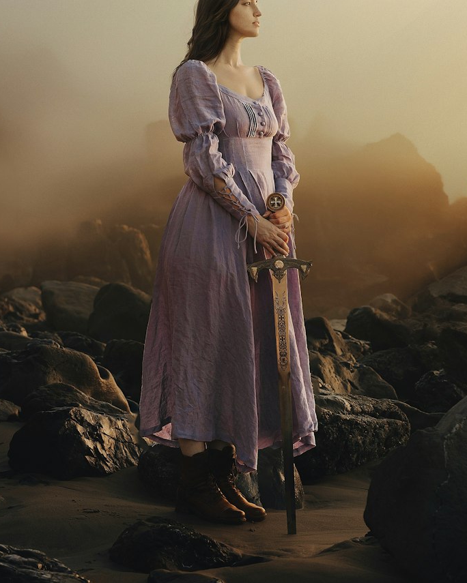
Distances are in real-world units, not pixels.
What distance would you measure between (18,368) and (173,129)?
3588 mm

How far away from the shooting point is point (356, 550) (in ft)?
10.8

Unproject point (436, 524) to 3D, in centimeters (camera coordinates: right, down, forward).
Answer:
(63, 72, 284)

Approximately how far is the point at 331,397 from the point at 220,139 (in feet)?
7.94

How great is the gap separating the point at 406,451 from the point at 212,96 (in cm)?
180

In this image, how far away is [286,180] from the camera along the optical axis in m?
4.30

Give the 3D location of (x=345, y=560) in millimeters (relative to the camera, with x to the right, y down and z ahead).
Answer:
(384, 924, 3169)

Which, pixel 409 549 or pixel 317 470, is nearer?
pixel 409 549

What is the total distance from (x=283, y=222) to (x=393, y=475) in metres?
1.40

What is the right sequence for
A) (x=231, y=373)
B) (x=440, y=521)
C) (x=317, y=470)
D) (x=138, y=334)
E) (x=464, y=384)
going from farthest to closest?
(x=138, y=334)
(x=464, y=384)
(x=317, y=470)
(x=231, y=373)
(x=440, y=521)

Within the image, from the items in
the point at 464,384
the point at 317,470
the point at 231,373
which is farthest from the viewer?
the point at 464,384

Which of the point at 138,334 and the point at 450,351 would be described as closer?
the point at 450,351

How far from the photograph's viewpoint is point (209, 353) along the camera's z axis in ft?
12.9

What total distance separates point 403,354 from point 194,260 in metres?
8.66

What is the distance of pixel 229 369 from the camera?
12.9ft

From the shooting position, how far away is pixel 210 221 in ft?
13.1

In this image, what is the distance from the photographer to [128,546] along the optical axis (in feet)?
10.8

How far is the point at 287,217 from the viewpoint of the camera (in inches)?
161

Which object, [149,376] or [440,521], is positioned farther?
[149,376]

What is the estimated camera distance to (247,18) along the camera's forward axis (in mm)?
4143

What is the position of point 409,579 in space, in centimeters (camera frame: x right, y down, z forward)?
(56, 91, 292)

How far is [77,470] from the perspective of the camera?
4763mm

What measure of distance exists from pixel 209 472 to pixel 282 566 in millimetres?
1003
